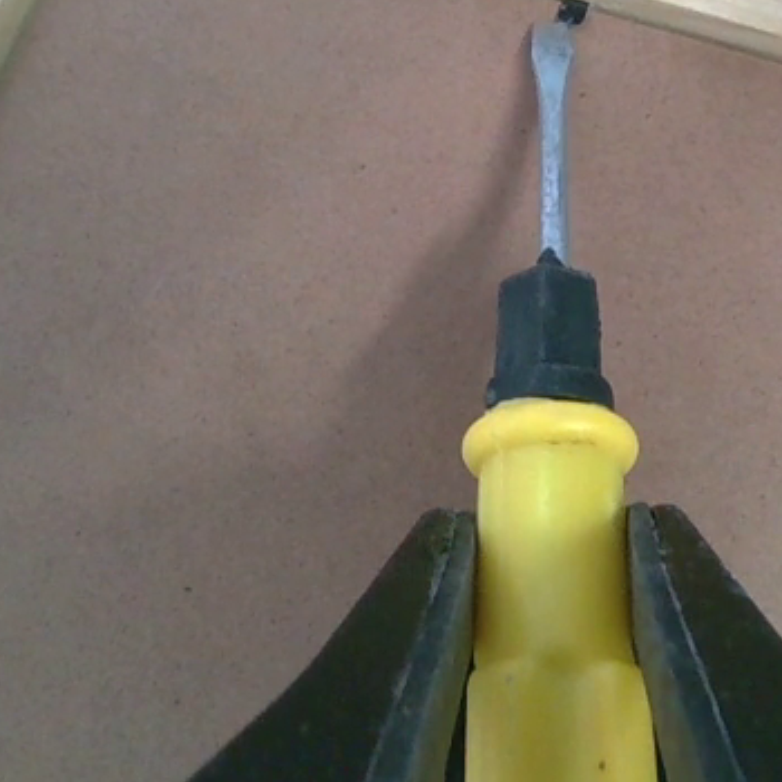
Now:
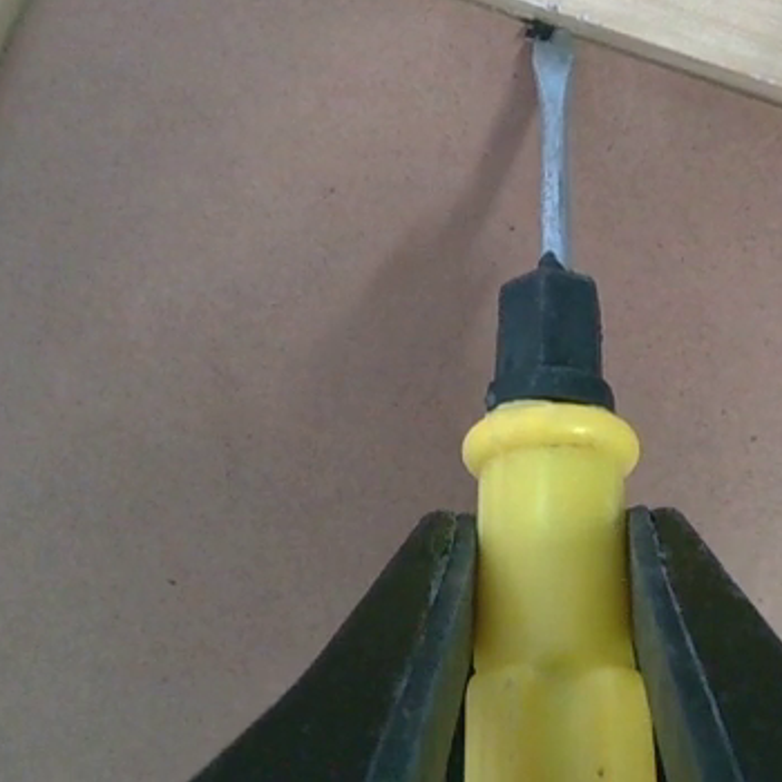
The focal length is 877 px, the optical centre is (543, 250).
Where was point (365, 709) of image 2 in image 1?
on the gripper
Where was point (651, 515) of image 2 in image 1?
on the gripper
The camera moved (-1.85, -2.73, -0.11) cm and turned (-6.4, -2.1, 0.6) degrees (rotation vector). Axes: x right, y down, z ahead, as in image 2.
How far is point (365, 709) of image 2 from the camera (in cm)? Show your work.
Match in image 1: it moves with the camera, so can't triangulate
Depth by eye ≈ 5.7 cm
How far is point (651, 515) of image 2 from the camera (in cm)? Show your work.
Match in image 1: it moves with the camera, so can't triangulate
Depth by eye ≈ 8.9 cm
